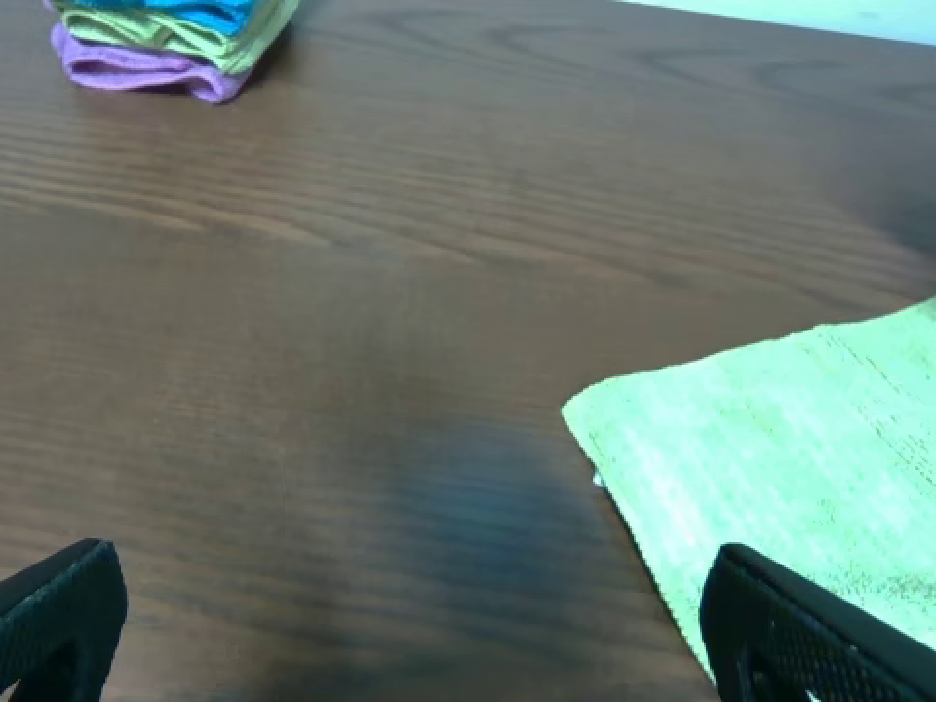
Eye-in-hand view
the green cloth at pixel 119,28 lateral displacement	Left: 16 centimeters
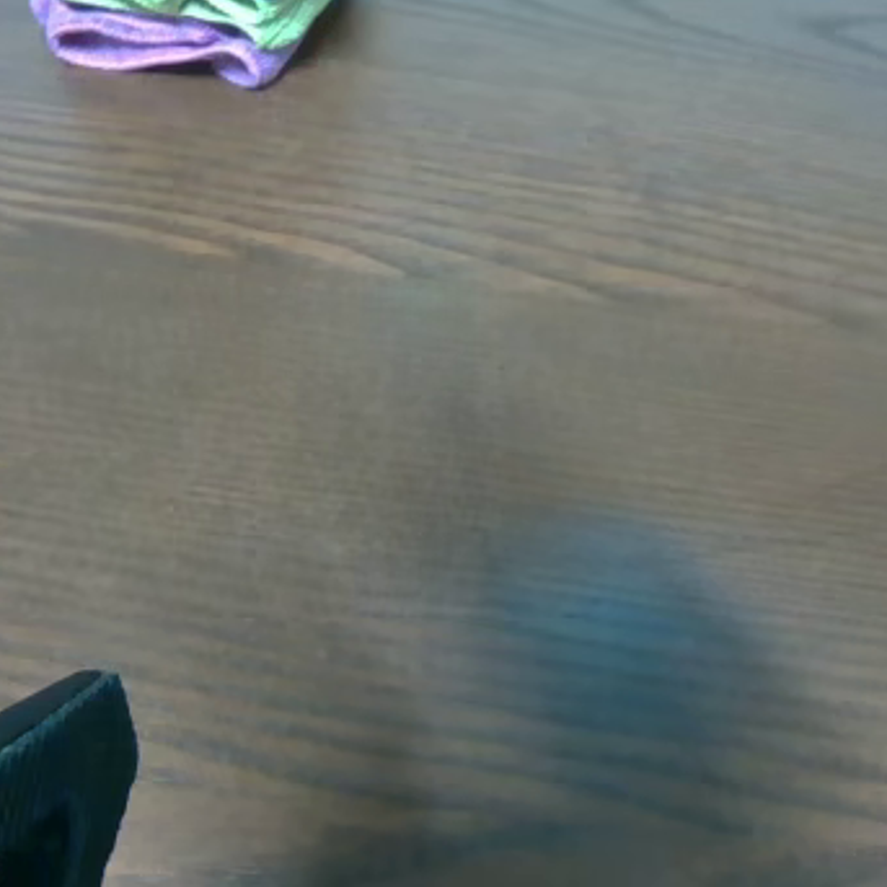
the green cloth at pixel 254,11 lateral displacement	Left: 11 centimeters
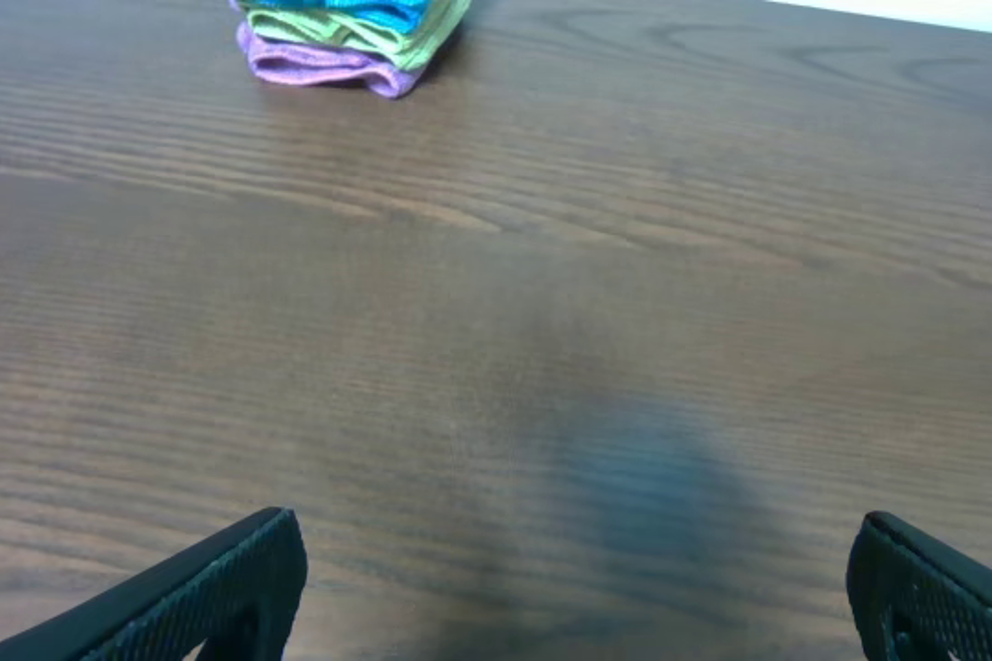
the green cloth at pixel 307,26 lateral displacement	Left: 15 centimeters
